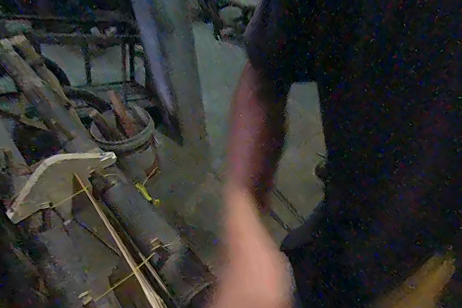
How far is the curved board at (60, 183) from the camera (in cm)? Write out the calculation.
Edges: (8, 217), (116, 157)
Physical span ≈ 21.9 cm
Apparent span = √((116 − 8)² + (217 − 157)²) = 124 px
Focal length ≈ 290 px
Distance from the camera = focal length × physical span / apparent span = 290 × 21.9 / 124 = 51.2 cm
